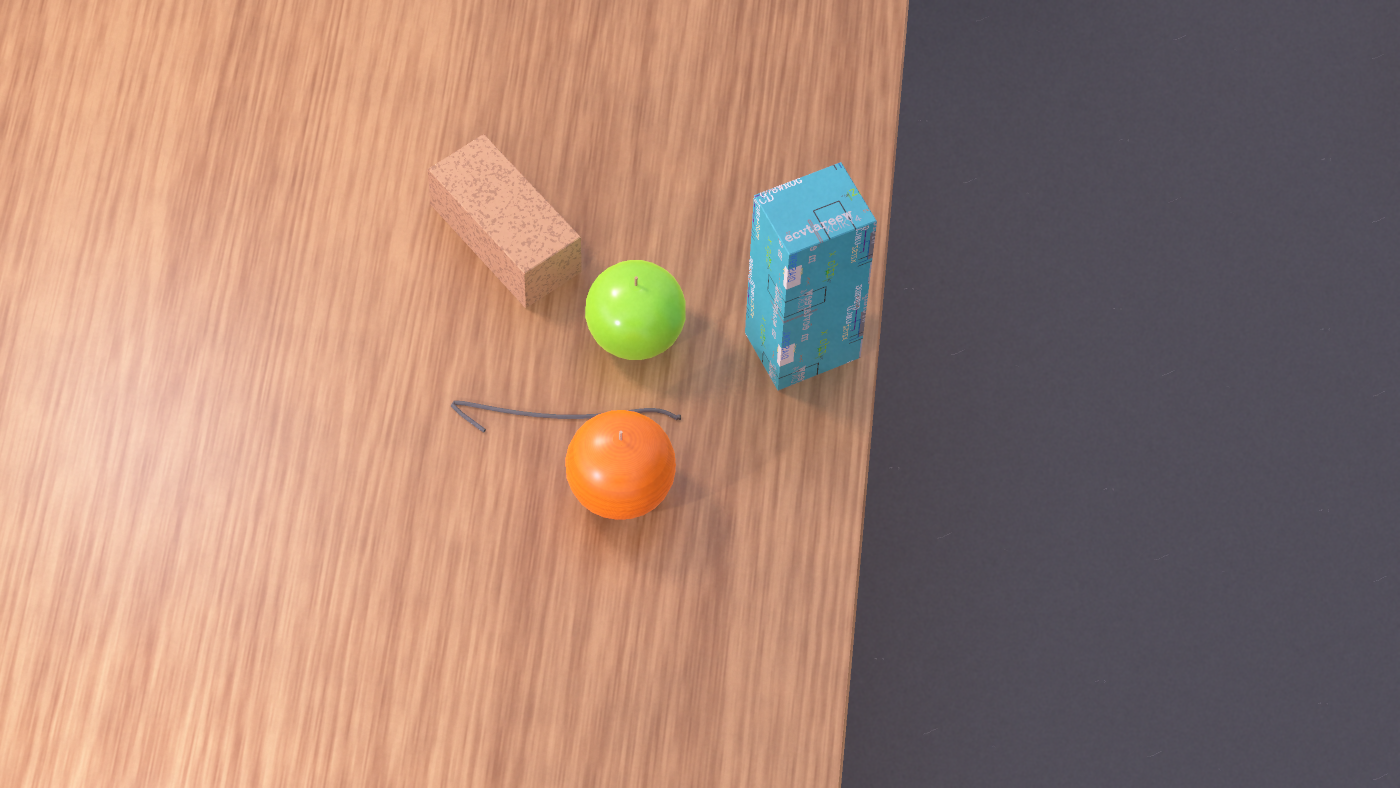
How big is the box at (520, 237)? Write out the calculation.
Actual size ~ 13.7 cm
Edge pixels: (447, 157), (563, 283)
Size in the image = sqrt((563 - 447)**2 + (283 - 157)**2) = 171 px
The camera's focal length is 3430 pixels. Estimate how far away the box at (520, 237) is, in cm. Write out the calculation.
Depth = focal length * actual size / size in the image = 3430 * 13.7 / 171 = 274.8 cm
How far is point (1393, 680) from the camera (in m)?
3.335
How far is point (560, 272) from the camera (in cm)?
272.5
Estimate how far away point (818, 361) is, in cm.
268.6
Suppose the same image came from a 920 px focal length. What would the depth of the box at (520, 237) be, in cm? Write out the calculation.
Depth = focal length * actual size / size in the image = 920 * 13.7 / 171 = 73.7 cm
